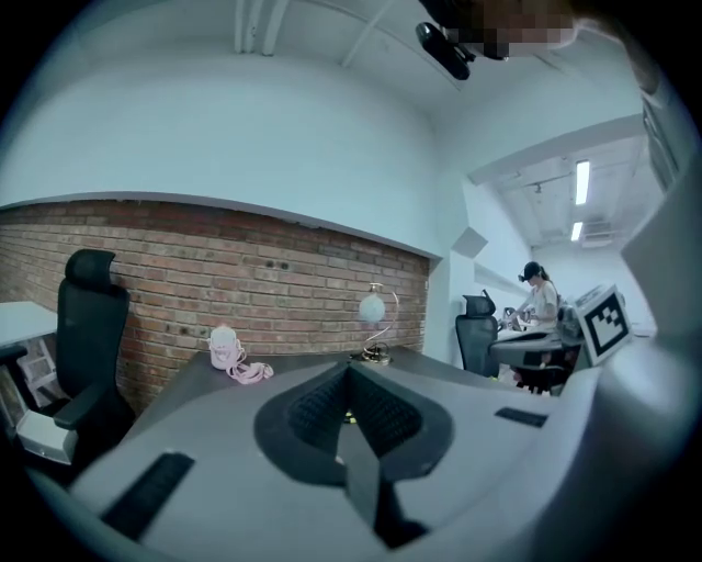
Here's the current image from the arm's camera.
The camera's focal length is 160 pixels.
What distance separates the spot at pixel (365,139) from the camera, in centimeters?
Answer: 87.7cm.
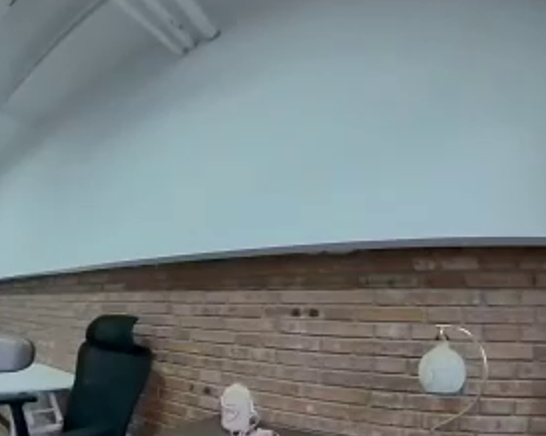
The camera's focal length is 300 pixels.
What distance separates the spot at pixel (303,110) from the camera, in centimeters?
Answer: 126.5cm.
